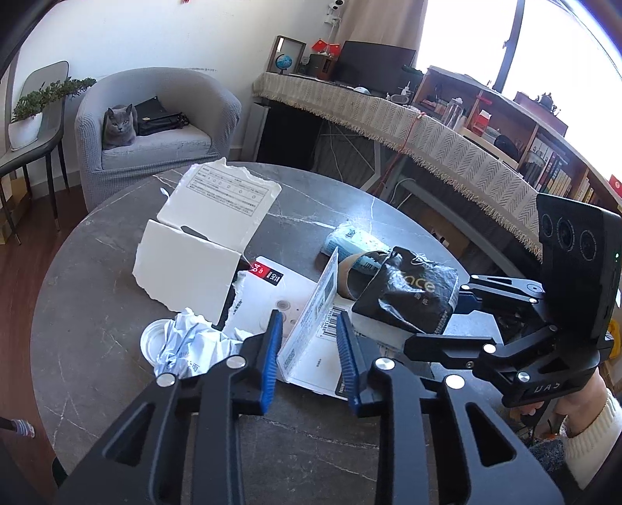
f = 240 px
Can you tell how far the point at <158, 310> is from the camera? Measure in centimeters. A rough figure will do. About 13 centimeters.
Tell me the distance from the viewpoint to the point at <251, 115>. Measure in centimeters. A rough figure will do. About 135 centimeters.
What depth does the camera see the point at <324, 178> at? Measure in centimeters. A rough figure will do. About 38 centimeters.
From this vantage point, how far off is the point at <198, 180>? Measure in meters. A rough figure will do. About 0.15 meters.
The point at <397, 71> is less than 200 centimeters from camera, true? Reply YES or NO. YES.
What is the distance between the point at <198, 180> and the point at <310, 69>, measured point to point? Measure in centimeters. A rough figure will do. About 170 centimeters.
